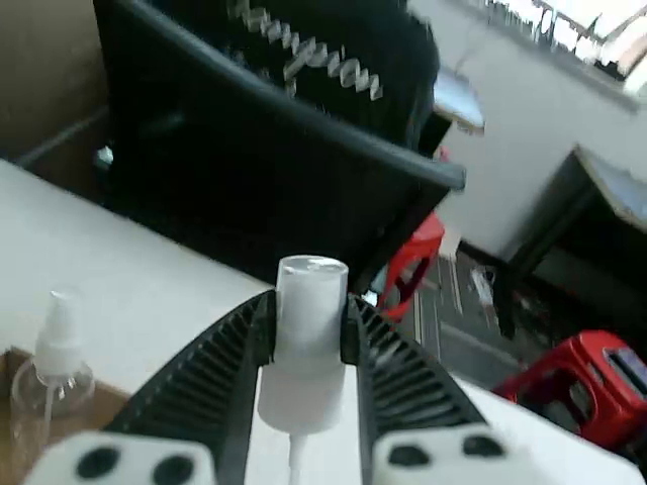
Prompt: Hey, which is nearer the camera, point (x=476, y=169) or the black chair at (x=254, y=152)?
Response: Closer: the black chair at (x=254, y=152)

